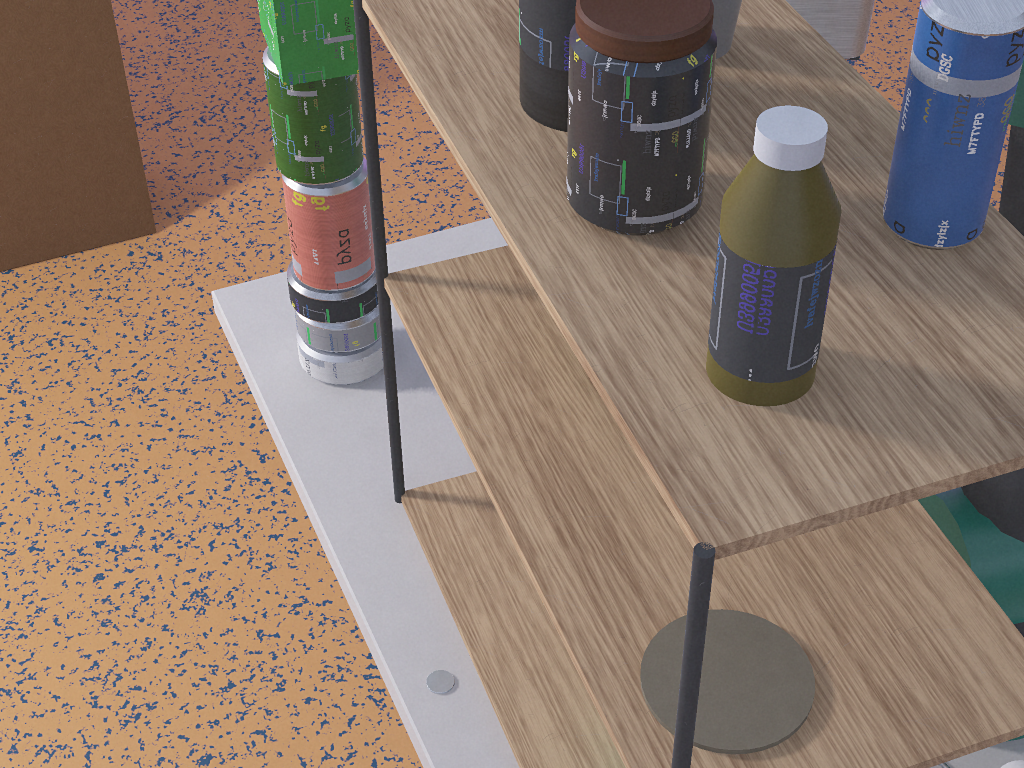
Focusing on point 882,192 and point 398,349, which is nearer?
point 882,192

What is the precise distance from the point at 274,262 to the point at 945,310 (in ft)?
7.574

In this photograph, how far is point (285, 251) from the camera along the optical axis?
9.953 feet

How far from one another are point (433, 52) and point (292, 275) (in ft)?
1.562

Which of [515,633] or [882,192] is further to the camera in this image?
[515,633]

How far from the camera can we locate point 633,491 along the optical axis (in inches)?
40.98

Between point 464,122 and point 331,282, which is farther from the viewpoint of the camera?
point 331,282

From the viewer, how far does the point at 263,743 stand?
2.218m

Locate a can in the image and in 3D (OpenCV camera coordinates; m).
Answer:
[314, 127], at (-0.160, -0.208, 1.301)

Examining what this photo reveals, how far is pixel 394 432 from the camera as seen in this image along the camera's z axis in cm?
131.4

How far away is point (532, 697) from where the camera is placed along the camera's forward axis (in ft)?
3.968

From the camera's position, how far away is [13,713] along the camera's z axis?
2.258m

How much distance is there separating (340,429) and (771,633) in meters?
0.587

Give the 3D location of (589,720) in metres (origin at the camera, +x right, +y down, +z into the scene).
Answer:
(0.058, 0.250, 1.194)

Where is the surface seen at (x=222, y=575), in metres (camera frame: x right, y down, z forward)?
(-0.440, 0.291, 2.443)

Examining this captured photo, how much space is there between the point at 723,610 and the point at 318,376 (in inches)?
24.17

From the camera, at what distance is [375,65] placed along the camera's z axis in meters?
3.521

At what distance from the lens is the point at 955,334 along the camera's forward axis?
792mm

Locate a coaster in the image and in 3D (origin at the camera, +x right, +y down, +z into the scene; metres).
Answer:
(735, 683), at (0.128, 0.172, 0.922)
